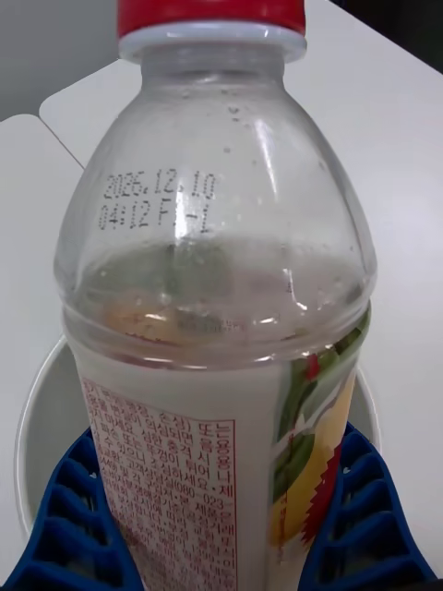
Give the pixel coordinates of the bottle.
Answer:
(222, 277)

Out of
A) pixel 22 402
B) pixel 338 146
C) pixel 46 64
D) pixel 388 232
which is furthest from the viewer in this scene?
pixel 46 64

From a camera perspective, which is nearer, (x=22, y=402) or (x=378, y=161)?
(x=22, y=402)

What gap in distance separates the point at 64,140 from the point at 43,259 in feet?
0.699

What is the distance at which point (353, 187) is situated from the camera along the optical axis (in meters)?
0.534

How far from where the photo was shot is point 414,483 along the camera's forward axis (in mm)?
396

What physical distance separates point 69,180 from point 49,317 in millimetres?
217

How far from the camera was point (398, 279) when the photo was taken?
48.5 centimetres

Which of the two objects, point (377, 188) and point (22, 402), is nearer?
point (22, 402)

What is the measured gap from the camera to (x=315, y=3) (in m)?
0.718

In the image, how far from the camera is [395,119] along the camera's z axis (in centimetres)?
59.0

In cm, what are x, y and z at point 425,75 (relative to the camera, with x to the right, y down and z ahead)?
(36.6, -39.3, 63.1)

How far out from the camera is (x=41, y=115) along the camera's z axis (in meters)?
0.596

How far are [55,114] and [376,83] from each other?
550 mm

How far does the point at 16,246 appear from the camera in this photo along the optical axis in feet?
1.651

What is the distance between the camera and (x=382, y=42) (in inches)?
26.32

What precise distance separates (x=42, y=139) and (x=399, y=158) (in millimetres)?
564

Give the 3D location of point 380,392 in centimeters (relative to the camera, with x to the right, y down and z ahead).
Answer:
(19.6, 11.4, 43.4)
